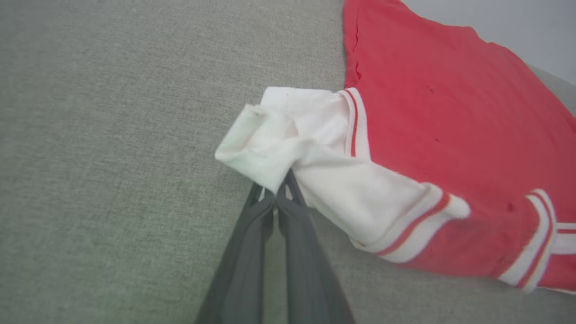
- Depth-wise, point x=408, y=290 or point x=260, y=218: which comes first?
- Depth-wise, of point x=408, y=290 and point x=260, y=218, the nearer is point x=260, y=218.
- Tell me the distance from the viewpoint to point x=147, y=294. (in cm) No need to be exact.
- The distance from the camera to point x=147, y=294 is 10 cm.
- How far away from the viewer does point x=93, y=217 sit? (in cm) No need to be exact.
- Looking through the camera, point x=93, y=217 is about 11 cm away.
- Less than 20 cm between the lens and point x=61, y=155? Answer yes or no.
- yes
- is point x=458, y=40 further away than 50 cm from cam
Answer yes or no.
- no
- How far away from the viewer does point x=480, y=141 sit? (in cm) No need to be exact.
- The depth of point x=480, y=141 is 20 cm.
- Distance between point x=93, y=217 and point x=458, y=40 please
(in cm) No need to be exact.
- The vector from point x=93, y=217 to point x=458, y=40 has a length of 44 cm.
